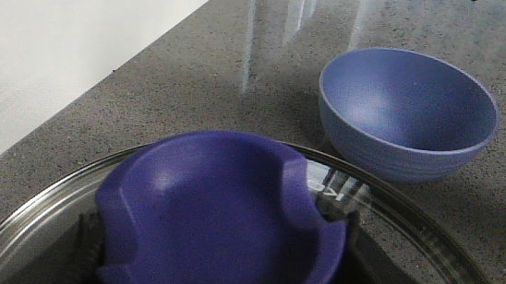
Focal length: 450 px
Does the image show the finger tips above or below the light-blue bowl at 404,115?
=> below
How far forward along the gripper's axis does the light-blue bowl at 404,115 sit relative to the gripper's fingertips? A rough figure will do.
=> ~13in
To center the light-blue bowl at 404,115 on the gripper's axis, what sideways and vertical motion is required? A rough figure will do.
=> right 8in, down 4in
